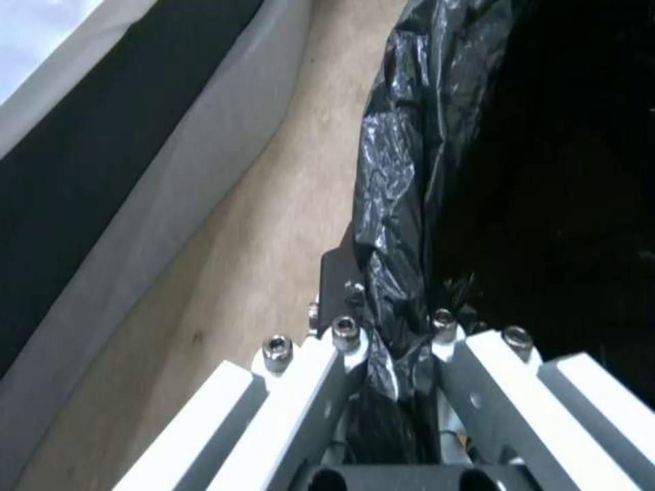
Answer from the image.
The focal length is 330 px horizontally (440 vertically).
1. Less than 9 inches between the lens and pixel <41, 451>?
no
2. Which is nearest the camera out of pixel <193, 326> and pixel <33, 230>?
pixel <33, 230>
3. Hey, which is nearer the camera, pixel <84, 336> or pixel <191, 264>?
pixel <84, 336>
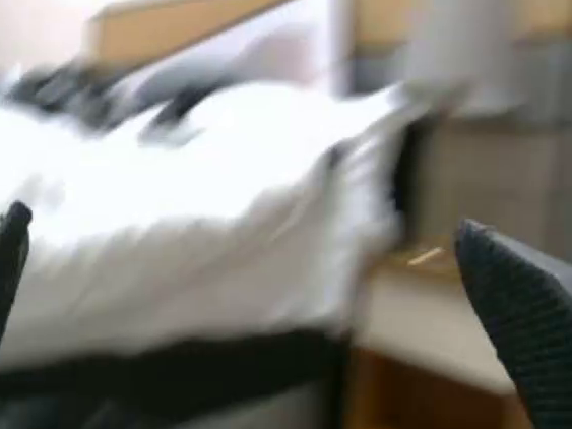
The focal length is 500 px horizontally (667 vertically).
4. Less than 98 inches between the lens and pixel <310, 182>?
yes
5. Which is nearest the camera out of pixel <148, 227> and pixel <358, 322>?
pixel <148, 227>
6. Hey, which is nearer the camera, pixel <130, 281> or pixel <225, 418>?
pixel <130, 281>
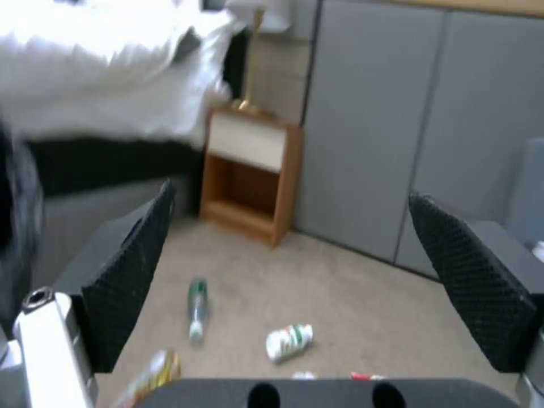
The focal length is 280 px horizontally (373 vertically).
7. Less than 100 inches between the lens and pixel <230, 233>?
yes
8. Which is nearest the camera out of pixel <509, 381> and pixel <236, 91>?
pixel <509, 381>
